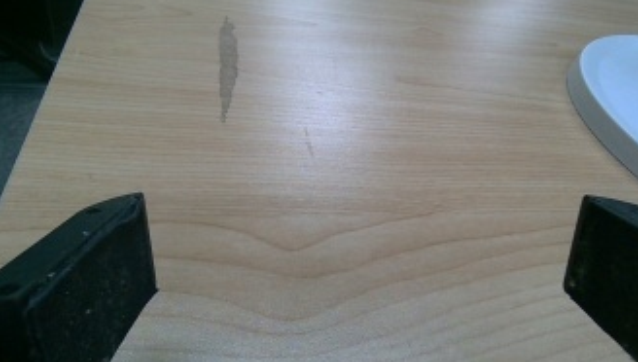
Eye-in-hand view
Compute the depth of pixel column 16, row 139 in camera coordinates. About 108.5 centimetres.
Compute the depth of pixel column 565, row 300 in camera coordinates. About 14.5 centimetres.
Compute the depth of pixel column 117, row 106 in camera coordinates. About 17.6 centimetres.
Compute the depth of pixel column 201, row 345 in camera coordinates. About 11.4 centimetres.
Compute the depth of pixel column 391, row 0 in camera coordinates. About 30.0 centimetres.
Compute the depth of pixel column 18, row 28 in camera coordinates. About 118.3 centimetres.
